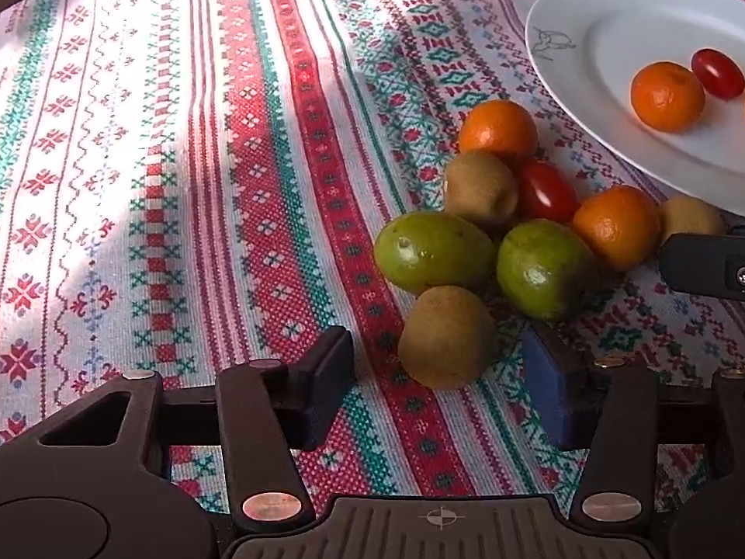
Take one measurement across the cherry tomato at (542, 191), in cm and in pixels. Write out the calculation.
Physical span ≈ 2.1 cm
Edge pixels: (518, 191), (575, 191)
Apparent span = 575 - 518 = 57 px
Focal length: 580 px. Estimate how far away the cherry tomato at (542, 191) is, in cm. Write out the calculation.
Distance = focal length · physical span / apparent span = 580 · 2.1 / 57 = 21.4 cm
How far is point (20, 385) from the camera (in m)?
0.145
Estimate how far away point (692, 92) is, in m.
0.226
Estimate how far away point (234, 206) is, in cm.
20.5
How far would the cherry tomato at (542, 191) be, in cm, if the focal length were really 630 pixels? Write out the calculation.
Distance = focal length · physical span / apparent span = 630 · 2.1 / 57 = 23.2 cm
